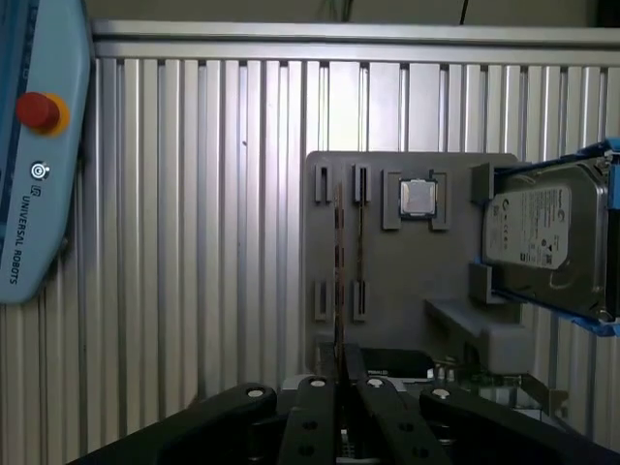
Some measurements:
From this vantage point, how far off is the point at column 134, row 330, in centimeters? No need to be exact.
38 cm
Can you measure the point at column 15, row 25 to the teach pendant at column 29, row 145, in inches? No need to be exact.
4 in
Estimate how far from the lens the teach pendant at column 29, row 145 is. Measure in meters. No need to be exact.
0.33 m
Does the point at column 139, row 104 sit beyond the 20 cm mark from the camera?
yep
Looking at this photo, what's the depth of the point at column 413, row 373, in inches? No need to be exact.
12 in
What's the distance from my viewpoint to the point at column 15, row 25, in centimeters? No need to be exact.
33 cm
